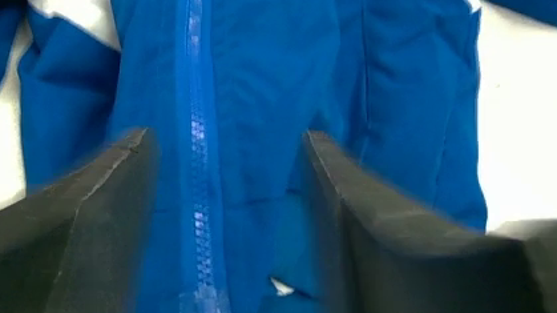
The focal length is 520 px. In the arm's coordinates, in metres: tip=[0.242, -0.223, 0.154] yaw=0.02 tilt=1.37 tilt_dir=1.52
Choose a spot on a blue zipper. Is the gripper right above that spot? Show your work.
Blue zipper: at (196, 64)
Going straight down, the gripper lands at: (162, 208)
Offset right in the picture ≈ 0.008 m
Offset up in the picture ≈ 0.066 m
Picture right, in the arm's axes = (cos(yaw), sin(yaw)) = (cos(0.02), sin(0.02)) = (1.000, 0.020)
Picture up, in the arm's axes = (-sin(yaw), cos(yaw)) = (-0.020, 1.000)
Move = offset right × picture right + offset up × picture up = 0.008 × (1.000, 0.020) + 0.066 × (-0.020, 1.000) = (0.007, 0.066) m
New position = tip + move = (0.242, -0.223) + (0.007, 0.066) = (0.249, -0.157) m
Distance to move = √(0.007² + 0.066²) = 0.066 m
Lined up (within 0.02 m)? 0.066 ≥ 0.02, so no
